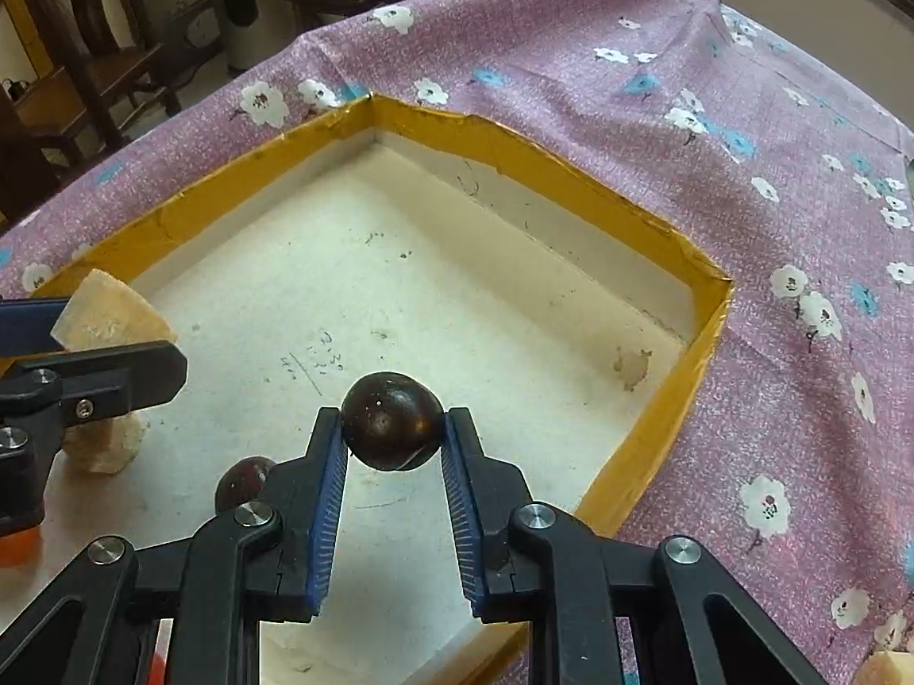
Query: In terms of distance to the camera, which is greater: the dark plum or the purple flowered tablecloth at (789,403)?
Result: the purple flowered tablecloth
Query: teleop here, will the dark plum fit between the pads at 1 cm open?
Result: no
Query: What is the true 3D distance from the dark plum at (392,419) to the purple flowered tablecloth in cm? Roughly is fine.
Result: 17 cm
